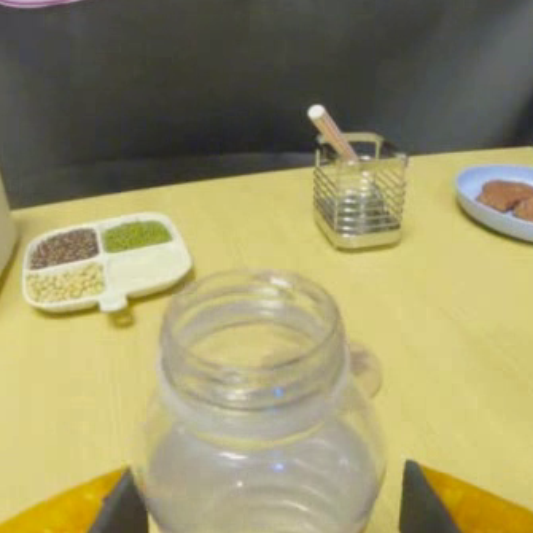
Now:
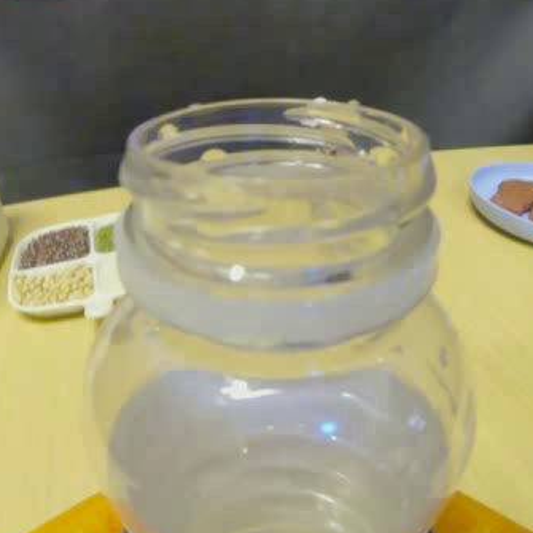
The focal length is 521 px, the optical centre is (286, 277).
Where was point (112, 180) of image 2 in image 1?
[115, 186]
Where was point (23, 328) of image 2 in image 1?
[38, 323]
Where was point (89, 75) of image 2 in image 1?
[89, 85]
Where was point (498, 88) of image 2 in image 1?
[481, 93]
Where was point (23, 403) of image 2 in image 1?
[45, 392]
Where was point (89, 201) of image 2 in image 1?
[94, 205]
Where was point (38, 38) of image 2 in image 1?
[40, 48]
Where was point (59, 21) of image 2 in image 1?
[60, 32]
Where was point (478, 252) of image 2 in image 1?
[464, 247]
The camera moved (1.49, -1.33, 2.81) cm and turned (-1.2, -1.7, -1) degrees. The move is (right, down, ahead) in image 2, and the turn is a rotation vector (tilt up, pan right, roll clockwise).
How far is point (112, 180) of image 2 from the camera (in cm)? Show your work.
Match in image 1: (115, 186)
Lens distortion: too large to triangulate
Estimated depth ≈ 73.5 cm
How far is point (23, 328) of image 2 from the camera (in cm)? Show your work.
Match in image 1: (38, 323)
Lens distortion: too large to triangulate
Estimated depth ≈ 37.3 cm
